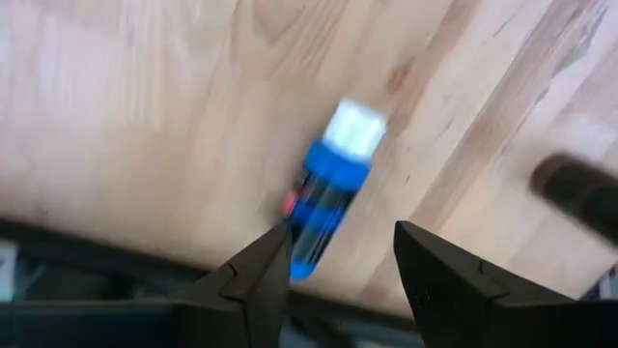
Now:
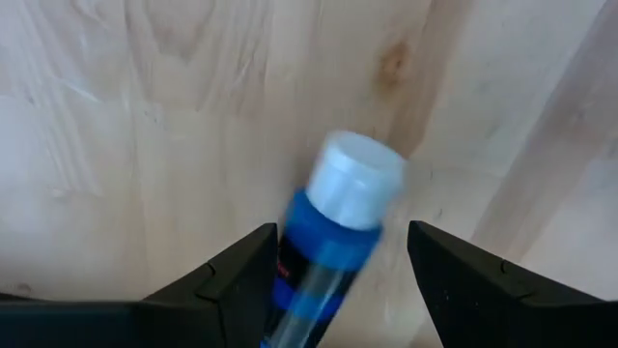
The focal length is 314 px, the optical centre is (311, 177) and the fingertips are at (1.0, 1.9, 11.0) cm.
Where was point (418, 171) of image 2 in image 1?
[402, 146]
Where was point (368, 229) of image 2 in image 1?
[364, 164]
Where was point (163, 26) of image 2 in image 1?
[261, 14]
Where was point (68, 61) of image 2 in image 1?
[177, 20]
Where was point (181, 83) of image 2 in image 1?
[260, 57]
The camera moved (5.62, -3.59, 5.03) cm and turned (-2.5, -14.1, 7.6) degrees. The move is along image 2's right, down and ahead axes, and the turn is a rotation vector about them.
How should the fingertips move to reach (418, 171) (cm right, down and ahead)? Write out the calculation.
Same point in image 1: (402, 146)
Lens distortion: small
Corrected for the turn = (402, 146) rotated by (2.5, 14.1, -7.6) degrees = (488, 109)
Disparity in x = 488 - 418 = 70 px
Pixels from centre = 488 - 311 = 177 px
Depth = (focal length * move right - pixels from centre * move ahead) / disparity = (314 * 5.62 - 177 * 5.03) / 70 = (1764.68 - 890.31) / 70 = 874.37 / 70 = 12.5 cm
Right of the camera = (x - centre x) * depth / focal length = (418 - 311) * 12.5 / 314 = 4.3 cm
Down from the camera = (y - centre y) * depth / focal length = (171 - 177) * 12.5 / 314 = -0.2 cm
Offset = (right, down, depth) - fingertips = (4.3, -0.2, 12.5) - (1.0, 1.9, 11.0) = (3.3, -2.1, 1.5) cm
If I closed now, would that point be between the fingertips? no
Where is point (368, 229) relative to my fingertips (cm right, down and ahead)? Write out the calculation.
Same point in image 1: (364, 164)
Lens distortion: small
Corrected for the turn = (364, 164) rotated by (2.5, 14.1, -7.6) degrees = (445, 136)
Disparity in y = 136 - 229 = -93 px
Pixels from centre = 136 - 177 = -41 px
Depth = (focal length * move down - pixels from centre * move ahead) / disparity = (314 * (-3.59) - (-41) * 5.03) / (-93) = (-1127.26 - (-206.23)) / (-93) = -921.03 / (-93) = 9.9 cm
Right of the camera = (x - centre x) * depth / focal length = (368 - 311) * 9.9 / 314 = 1.8 cm
Down from the camera = (y - centre y) * depth / focal length = (229 - 177) * 9.9 / 314 = 1.6 cm
Offset = (right, down, depth) - fingertips = (1.8, 1.6, 9.9) - (1.0, 1.9, 11.0) = (0.8, -0.3, -1.1) cm
If I closed now, would that point be between the fingertips? yes
